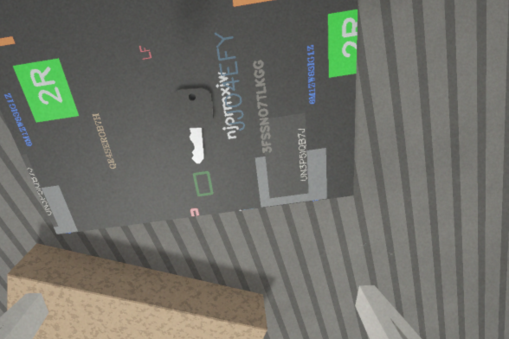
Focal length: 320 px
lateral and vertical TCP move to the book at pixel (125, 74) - left 2.0 in and up 1.8 in
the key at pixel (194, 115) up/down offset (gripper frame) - up 0.9 in
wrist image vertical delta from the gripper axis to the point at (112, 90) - up 1.4 in
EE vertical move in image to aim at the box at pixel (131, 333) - down
